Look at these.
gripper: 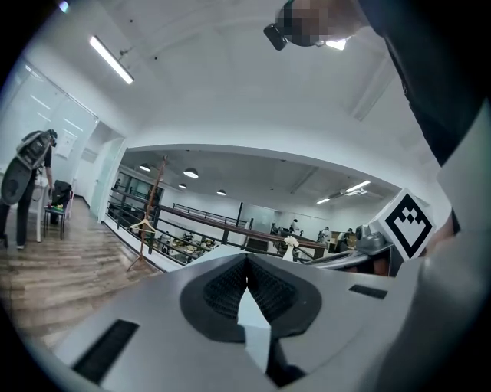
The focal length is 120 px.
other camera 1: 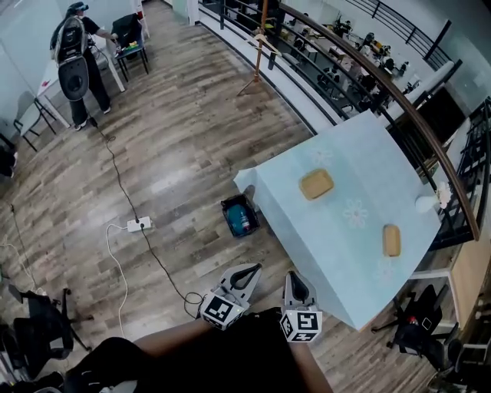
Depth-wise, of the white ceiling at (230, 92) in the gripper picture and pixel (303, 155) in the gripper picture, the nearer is pixel (303, 155) in the gripper picture.
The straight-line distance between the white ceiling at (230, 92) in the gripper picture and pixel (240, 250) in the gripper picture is 2.95 metres.
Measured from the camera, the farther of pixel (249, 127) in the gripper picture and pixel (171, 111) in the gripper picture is pixel (171, 111) in the gripper picture.
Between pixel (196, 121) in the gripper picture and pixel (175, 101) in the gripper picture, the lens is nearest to pixel (196, 121) in the gripper picture.
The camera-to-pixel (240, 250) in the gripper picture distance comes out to 1.26 metres.
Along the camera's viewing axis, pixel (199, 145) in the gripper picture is 1.84 metres out.
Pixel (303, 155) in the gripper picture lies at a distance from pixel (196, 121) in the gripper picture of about 2.03 metres.
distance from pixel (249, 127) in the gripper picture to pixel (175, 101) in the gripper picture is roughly 2.34 metres
